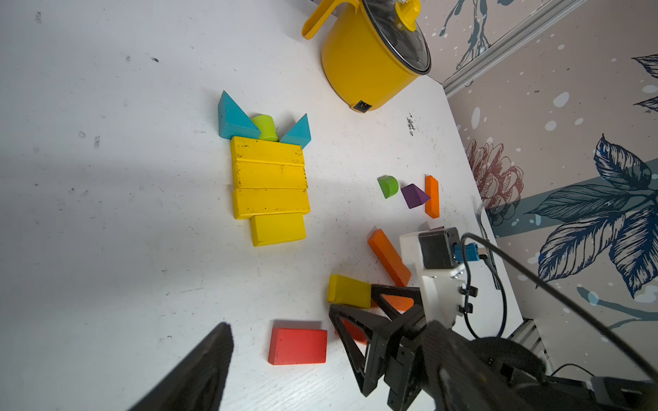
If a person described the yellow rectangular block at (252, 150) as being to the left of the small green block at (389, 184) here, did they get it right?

Yes

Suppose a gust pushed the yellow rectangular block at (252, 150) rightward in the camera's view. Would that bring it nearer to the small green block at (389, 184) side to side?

Yes

